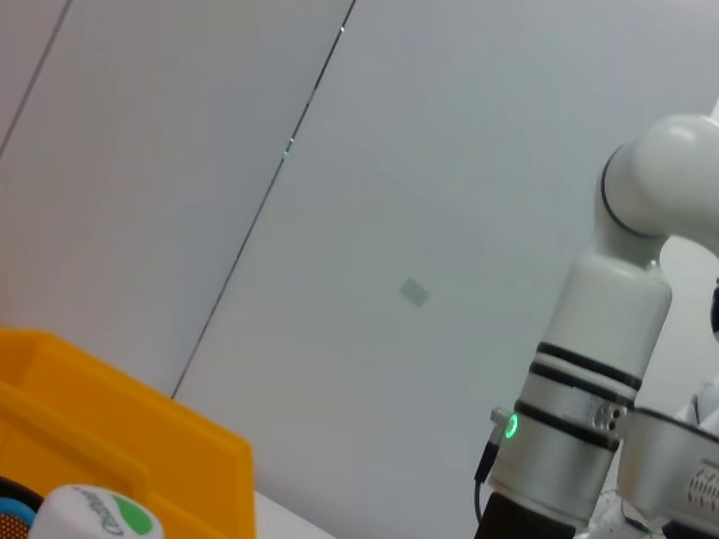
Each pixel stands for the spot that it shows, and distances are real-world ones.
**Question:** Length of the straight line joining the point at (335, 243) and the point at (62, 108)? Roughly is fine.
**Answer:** Around 0.39 metres.

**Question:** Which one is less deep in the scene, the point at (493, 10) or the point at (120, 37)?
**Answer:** The point at (120, 37) sits closer.

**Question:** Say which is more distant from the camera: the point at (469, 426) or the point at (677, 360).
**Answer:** That's the point at (677, 360).

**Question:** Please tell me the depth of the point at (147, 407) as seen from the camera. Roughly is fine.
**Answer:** 0.57 metres or so.

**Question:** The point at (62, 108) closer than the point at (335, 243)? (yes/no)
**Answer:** Yes

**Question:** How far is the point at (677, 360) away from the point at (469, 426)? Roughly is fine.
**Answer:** About 1.75 metres apart.

